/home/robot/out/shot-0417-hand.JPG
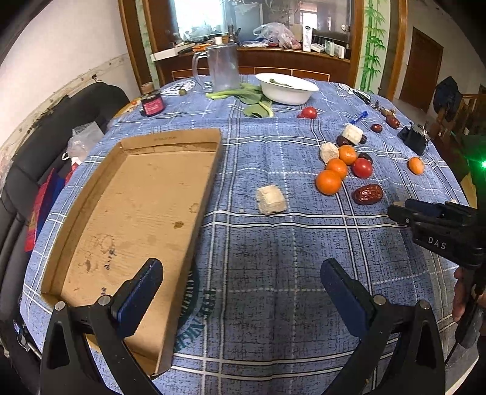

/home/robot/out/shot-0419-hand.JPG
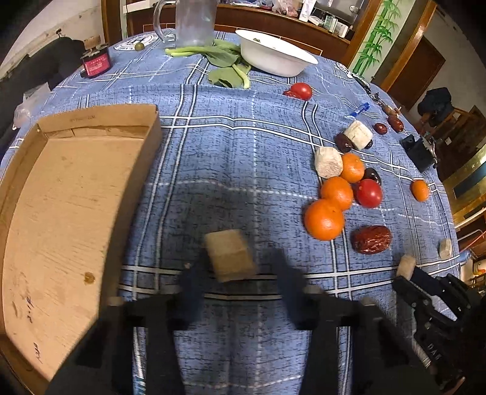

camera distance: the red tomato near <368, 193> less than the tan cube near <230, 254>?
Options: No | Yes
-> No
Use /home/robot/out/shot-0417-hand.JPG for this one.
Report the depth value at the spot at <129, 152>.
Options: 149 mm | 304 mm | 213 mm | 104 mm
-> 304 mm
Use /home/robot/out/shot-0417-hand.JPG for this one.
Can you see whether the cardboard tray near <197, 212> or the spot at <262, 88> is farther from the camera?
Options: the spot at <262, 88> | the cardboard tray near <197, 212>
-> the spot at <262, 88>
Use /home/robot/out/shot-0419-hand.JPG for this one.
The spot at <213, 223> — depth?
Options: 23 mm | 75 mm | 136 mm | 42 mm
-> 136 mm
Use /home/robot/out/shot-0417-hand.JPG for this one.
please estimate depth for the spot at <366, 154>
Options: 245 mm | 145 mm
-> 245 mm
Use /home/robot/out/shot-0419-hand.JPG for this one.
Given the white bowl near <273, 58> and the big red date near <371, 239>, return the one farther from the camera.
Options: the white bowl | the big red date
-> the white bowl
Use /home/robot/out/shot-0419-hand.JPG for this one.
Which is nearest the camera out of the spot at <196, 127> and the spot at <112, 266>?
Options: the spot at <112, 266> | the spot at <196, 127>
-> the spot at <112, 266>
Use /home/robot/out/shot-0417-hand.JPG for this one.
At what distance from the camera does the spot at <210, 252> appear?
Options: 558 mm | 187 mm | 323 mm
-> 187 mm
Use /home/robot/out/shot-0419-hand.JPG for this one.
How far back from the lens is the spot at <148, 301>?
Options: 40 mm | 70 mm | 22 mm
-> 70 mm
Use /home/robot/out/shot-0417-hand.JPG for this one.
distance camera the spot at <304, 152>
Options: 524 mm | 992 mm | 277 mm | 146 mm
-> 277 mm
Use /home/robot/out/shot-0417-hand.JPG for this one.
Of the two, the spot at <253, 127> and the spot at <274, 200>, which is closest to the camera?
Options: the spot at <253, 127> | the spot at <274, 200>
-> the spot at <274, 200>
